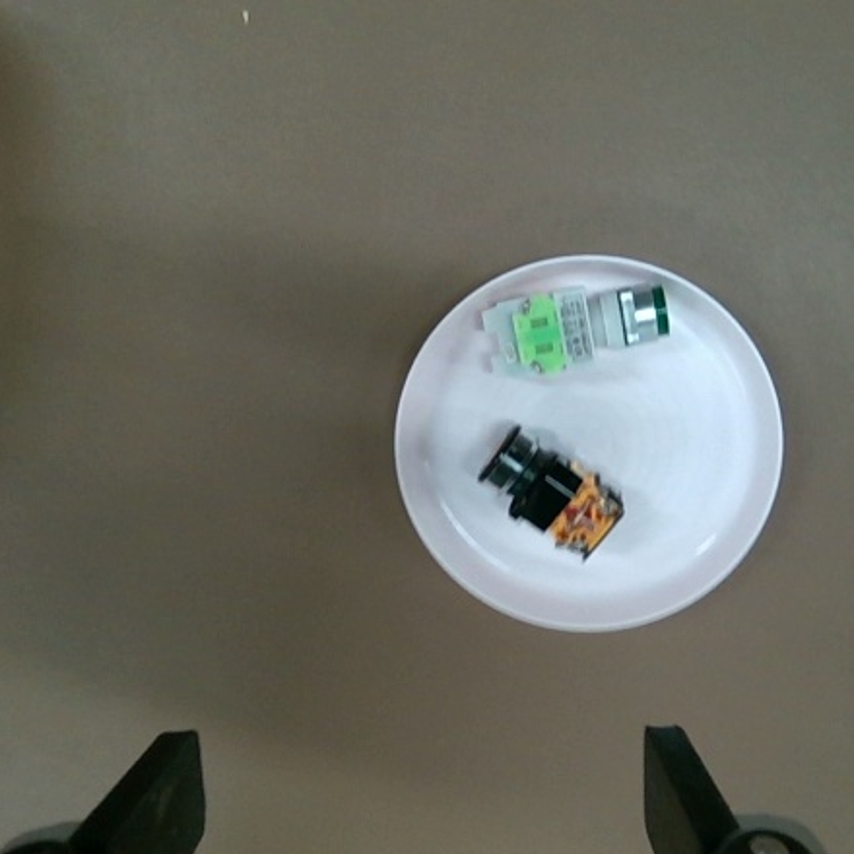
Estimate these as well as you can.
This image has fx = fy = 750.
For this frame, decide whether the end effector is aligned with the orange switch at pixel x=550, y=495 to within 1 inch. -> No
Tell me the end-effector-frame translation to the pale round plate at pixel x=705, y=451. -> Right: 4.9 inches, up: 1.8 inches, forward: 8.0 inches
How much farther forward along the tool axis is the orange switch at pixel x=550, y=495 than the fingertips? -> 7.7 inches
